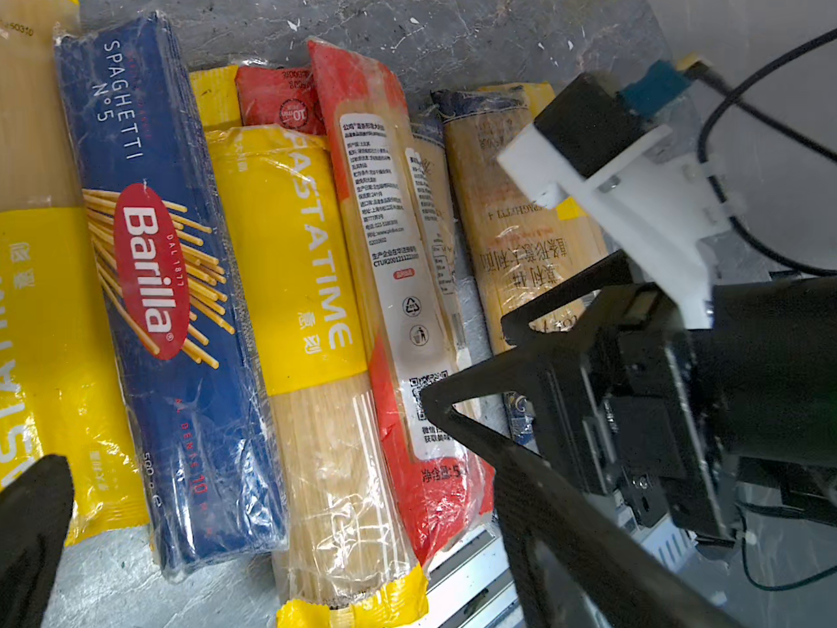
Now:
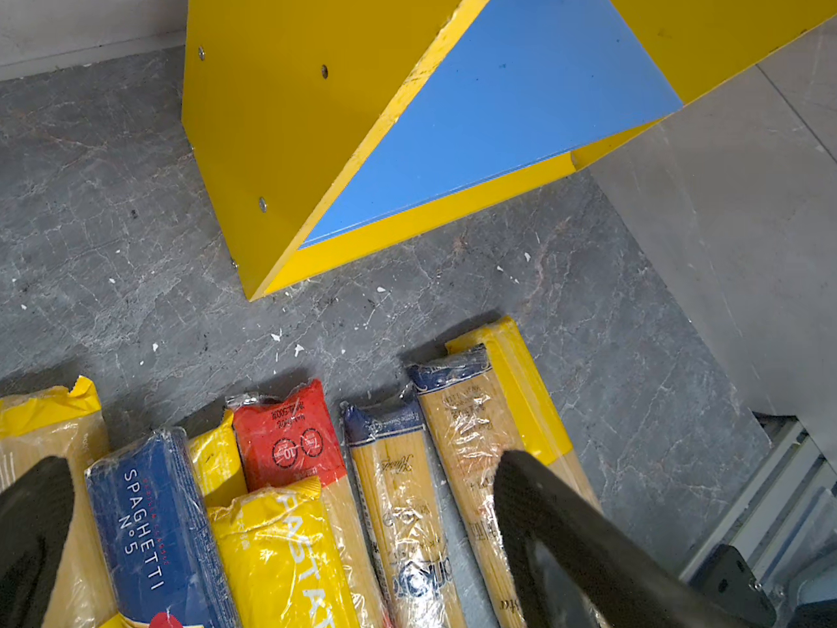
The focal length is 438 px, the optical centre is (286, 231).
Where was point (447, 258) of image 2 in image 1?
[488, 16]
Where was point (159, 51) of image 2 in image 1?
out of view
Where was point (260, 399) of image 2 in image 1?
[269, 64]
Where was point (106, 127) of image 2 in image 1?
out of view
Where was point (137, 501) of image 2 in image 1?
[117, 71]
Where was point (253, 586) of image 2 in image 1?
[247, 206]
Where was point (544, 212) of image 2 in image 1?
[593, 10]
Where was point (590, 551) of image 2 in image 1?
on the gripper
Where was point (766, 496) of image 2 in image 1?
hidden
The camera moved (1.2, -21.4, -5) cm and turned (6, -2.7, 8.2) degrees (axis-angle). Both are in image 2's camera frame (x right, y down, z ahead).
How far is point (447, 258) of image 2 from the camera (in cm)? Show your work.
Match in image 1: (488, 16)
Lens distortion: small, but non-square pixels can throw off triangulation
Estimated depth: about 50.6 cm
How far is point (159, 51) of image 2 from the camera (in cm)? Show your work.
Match in image 1: out of view, so can't triangulate
Estimated depth: about 50.0 cm
